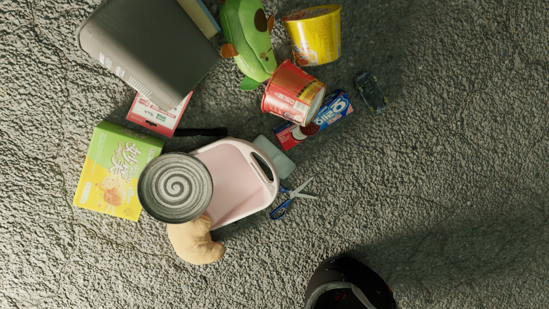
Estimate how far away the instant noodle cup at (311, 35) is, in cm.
90.7
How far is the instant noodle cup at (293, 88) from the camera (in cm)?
91.8
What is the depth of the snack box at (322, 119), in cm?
100.3
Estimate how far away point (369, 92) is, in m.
1.001
